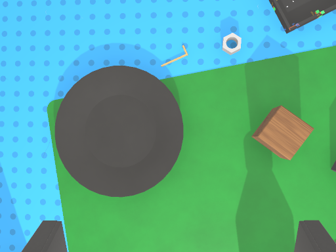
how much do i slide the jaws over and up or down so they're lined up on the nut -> 0.083 m to the right and 0.028 m up
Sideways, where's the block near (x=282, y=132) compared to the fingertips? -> 0.137 m to the right
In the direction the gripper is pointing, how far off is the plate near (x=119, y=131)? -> around 0.342 m
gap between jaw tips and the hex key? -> around 0.384 m
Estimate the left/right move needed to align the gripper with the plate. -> 0.087 m to the left
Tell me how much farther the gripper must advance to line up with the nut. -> around 0.384 m
